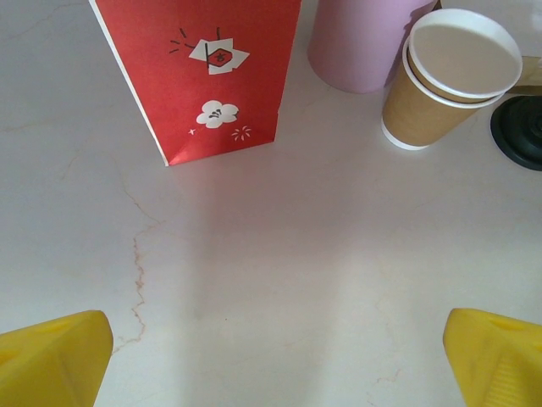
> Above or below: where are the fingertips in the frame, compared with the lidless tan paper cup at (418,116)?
below
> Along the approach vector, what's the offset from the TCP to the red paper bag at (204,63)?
163 mm
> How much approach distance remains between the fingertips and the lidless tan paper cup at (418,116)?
223 mm
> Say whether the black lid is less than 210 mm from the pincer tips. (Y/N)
N
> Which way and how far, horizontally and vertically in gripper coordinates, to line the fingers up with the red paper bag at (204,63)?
46 mm left and 60 mm up
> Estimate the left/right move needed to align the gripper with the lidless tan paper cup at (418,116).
124 mm right
